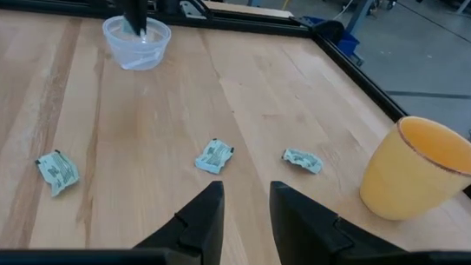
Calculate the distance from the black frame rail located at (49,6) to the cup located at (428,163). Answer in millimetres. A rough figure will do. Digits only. 652
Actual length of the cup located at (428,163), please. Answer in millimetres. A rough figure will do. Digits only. 123
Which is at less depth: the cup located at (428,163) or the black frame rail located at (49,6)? cup
